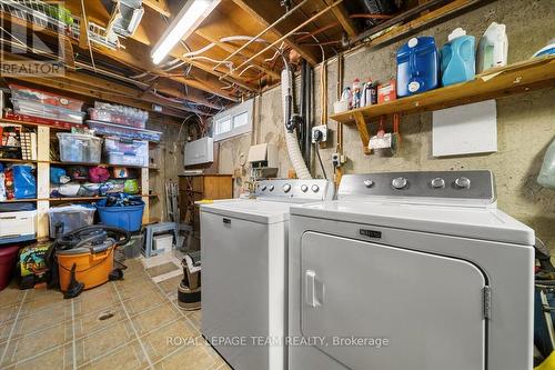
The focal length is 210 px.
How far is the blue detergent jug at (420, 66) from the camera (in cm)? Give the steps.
Edges: (418, 36), (418, 93)
Physical size ≈ 34.7 cm
Size in pixels = 93 - 36 = 57 px
Distance from the camera = focal length * physical size / size in pixels = 210 * 34.7 / 57 = 127.8 cm
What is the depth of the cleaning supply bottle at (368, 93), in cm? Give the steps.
Edges: (369, 80), (368, 106)
Physical size ≈ 18.7 cm
Size in pixels = sqrt((369 - 368)^2 + (106 - 80)^2) = 26 px
Distance from the camera = focal length * physical size / size in pixels = 210 * 18.7 / 26 = 151.0 cm
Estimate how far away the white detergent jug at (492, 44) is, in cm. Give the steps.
Edges: (492, 22), (492, 69)
Physical size ≈ 25.0 cm
Size in pixels = 69 - 22 = 47 px
Distance from the camera = focal length * physical size / size in pixels = 210 * 25.0 / 47 = 111.7 cm
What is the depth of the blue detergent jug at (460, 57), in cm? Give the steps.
Edges: (457, 27), (457, 83)
Physical size ≈ 31.2 cm
Size in pixels = 83 - 27 = 56 px
Distance from the camera = focal length * physical size / size in pixels = 210 * 31.2 / 56 = 117.0 cm
